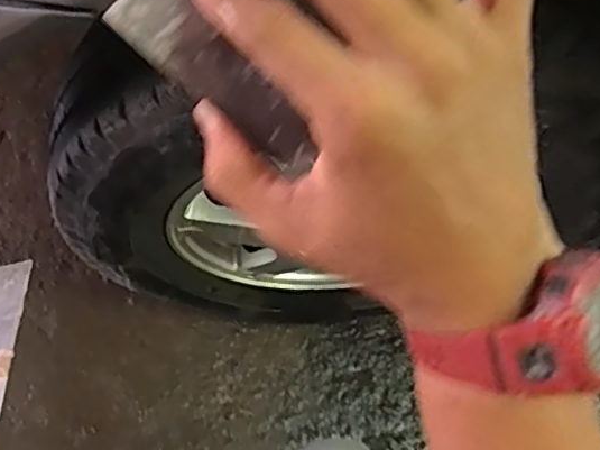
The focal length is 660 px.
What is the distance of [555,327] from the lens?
10.10 inches

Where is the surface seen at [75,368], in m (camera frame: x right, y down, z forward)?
(-0.317, 0.204, 0.895)

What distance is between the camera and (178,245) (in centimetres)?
75.7

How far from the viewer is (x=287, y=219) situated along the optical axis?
0.863 feet

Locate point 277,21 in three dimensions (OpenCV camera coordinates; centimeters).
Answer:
(-0.9, -6.9, 23.2)

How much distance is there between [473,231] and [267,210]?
0.075m

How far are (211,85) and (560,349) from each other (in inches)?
6.45

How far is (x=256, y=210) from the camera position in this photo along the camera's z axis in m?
0.266

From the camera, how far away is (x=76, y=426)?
0.867 m

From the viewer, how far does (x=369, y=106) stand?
22.4 cm

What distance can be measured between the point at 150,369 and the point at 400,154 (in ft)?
2.550

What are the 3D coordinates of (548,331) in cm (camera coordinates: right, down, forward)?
(8.6, 3.8, 25.7)

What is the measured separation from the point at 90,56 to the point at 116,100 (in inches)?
3.35

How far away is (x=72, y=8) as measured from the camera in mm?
380

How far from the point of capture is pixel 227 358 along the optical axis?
37.62 inches

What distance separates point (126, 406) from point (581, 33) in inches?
26.87

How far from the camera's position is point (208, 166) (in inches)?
10.63

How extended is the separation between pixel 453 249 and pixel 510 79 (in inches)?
2.43
